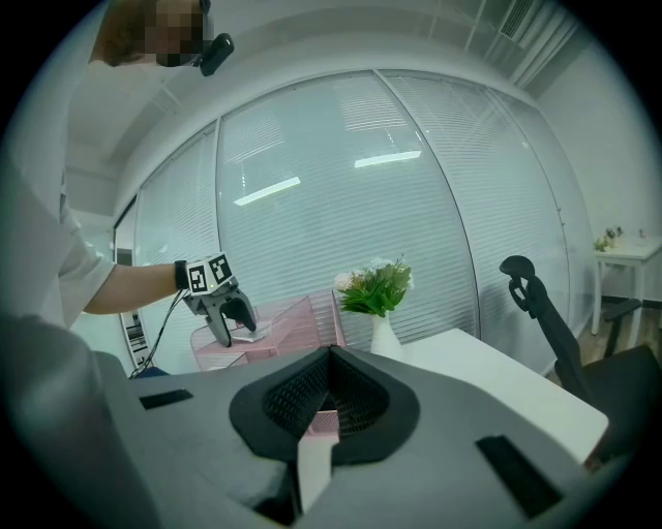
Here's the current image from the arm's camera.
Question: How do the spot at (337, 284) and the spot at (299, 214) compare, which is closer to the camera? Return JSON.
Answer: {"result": "spot at (337, 284)"}

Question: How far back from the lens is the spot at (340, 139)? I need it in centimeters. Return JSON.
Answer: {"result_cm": 60}

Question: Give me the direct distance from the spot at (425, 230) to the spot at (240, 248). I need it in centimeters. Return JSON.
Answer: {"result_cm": 78}

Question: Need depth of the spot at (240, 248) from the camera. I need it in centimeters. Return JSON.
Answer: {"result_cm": 63}

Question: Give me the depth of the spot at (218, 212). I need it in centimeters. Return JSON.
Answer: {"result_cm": 65}

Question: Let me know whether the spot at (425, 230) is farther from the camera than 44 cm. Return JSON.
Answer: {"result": true}

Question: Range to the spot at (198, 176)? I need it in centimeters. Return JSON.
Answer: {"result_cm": 68}

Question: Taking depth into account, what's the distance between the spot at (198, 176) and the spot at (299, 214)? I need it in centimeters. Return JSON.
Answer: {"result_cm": 74}

